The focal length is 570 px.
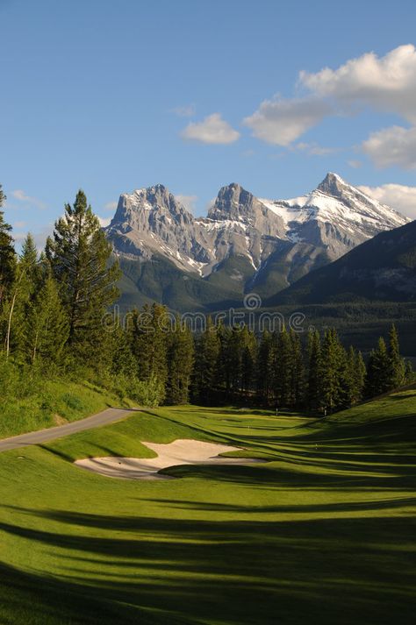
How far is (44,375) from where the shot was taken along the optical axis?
48.5 m

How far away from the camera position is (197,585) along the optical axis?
11.6 m

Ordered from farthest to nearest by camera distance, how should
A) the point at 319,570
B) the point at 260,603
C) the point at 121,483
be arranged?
1. the point at 121,483
2. the point at 319,570
3. the point at 260,603

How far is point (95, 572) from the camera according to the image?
12336mm

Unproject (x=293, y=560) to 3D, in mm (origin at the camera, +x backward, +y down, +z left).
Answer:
(-13234, 5727, -1973)

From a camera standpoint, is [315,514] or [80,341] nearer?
[315,514]

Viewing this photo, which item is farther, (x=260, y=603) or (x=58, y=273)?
(x=58, y=273)

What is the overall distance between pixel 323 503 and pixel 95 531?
9.17 meters

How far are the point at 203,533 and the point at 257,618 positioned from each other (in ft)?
22.9

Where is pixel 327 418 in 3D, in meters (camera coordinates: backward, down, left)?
(-71.12, 13.16, -14.85)

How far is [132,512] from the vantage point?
65.4 feet

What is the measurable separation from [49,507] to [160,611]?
34.1ft

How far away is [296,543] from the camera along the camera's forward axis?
48.7 ft

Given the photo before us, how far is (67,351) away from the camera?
5694 centimetres

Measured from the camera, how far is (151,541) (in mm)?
15500

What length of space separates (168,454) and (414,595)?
102 feet

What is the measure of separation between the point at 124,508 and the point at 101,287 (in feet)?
134

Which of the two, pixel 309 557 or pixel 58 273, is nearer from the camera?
pixel 309 557

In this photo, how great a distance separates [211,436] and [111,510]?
1234 inches

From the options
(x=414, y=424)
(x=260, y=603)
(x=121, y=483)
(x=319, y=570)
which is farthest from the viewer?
(x=414, y=424)

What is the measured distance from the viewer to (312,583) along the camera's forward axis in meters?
11.6

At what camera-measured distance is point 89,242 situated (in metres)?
58.7

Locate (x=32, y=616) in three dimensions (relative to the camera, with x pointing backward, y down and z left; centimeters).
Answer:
(-809, 429, 248)
